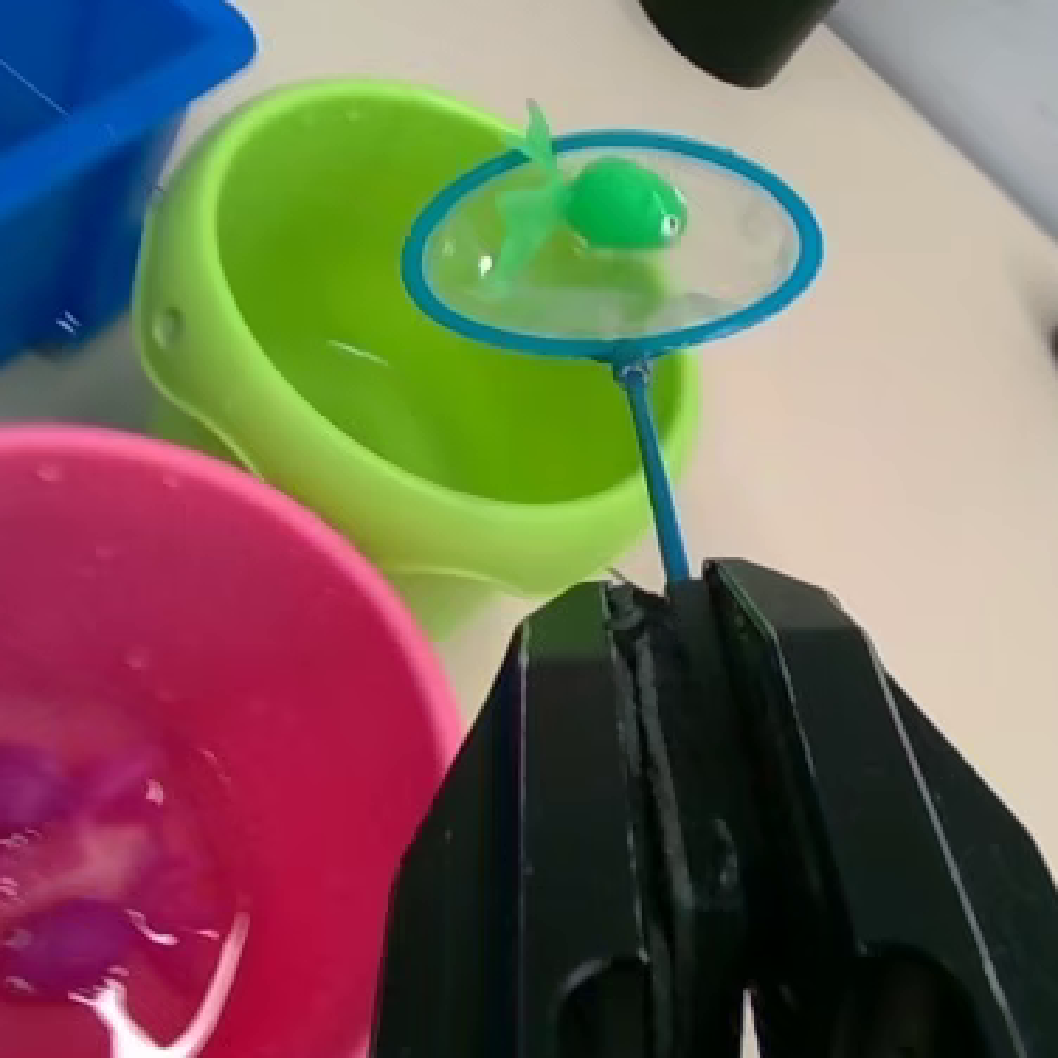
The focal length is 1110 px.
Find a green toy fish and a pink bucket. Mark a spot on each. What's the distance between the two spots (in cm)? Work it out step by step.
Green toy fish: at (620, 206), depth ≈ 19.8 cm
Pink bucket: at (57, 544), depth ≈ 18.2 cm
Difference across the image ≈ 11.1 cm
Depth difference = 19.8 - 18.2 = 1.6 cm
Distance = √(difference across the image² + depth difference²) = √(11.1² + 1.6²) = 11.2 cm
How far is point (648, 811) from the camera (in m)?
0.066
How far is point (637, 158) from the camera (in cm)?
21.0
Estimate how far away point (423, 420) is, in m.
0.288
